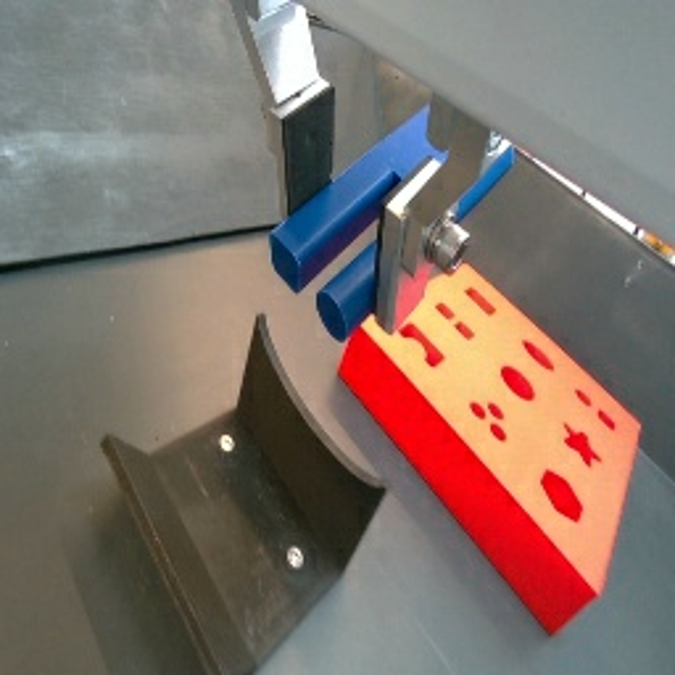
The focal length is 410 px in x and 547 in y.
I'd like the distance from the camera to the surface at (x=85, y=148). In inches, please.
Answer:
14.2 in
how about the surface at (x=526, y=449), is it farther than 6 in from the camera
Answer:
yep
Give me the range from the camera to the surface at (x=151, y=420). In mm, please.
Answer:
289 mm
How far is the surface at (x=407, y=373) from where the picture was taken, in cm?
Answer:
33.9 cm
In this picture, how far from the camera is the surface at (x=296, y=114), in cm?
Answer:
12.8 cm
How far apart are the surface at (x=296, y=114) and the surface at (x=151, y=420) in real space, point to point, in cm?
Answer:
22.0 cm
